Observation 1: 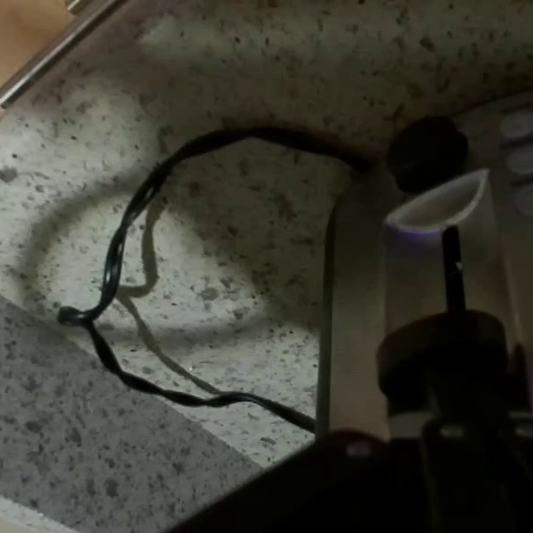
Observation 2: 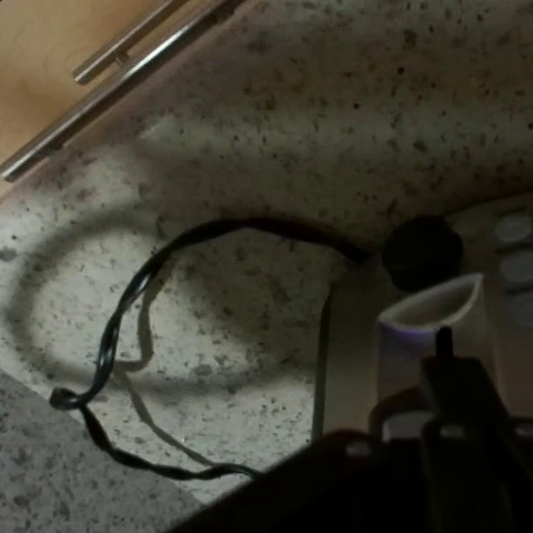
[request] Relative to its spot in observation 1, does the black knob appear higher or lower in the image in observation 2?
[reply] lower
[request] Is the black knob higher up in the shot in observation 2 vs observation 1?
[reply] no
